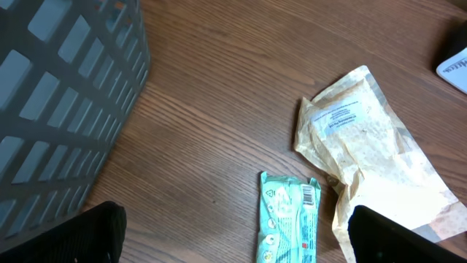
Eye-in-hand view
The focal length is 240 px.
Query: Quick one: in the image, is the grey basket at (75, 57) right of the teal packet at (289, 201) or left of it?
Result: left
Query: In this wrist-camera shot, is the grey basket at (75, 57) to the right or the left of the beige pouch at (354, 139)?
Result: left
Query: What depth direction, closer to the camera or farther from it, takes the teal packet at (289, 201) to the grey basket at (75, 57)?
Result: closer
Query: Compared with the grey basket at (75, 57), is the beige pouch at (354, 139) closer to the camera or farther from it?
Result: farther
